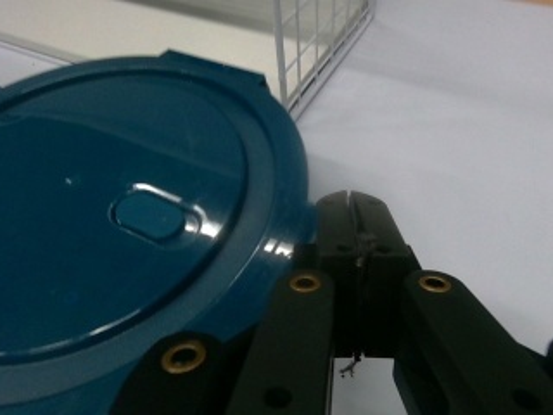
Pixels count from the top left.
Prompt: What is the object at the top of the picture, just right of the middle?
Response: It is part of a white wire basket or rack.

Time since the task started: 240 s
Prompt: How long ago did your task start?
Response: The task started 240 s ago.

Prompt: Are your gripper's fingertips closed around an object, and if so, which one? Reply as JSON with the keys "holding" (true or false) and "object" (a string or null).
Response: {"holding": false, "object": null}

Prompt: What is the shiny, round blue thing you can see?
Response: A plastic lid

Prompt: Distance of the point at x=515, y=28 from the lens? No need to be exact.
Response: Depth: 29 centimeters.

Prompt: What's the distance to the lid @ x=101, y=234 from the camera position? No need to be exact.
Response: It's roughly 10 centimeters from the lens.

